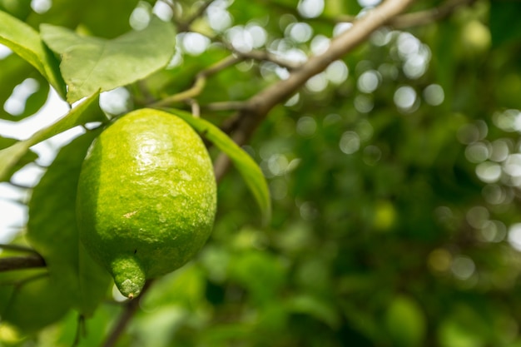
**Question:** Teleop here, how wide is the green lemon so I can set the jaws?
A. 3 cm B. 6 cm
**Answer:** B

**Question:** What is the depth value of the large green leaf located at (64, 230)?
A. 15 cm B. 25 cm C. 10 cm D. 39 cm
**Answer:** D

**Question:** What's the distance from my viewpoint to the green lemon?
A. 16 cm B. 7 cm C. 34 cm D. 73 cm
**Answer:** C

